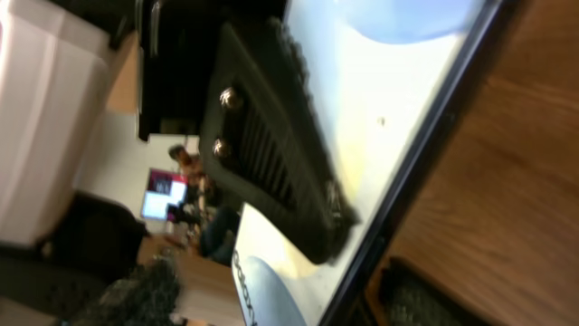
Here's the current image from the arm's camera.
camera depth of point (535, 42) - 31.7cm
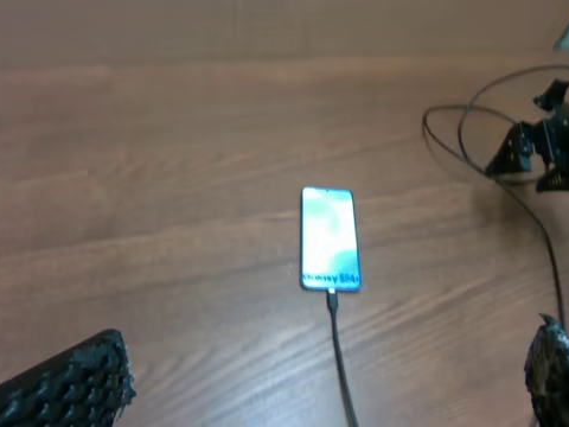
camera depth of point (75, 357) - 7.8cm
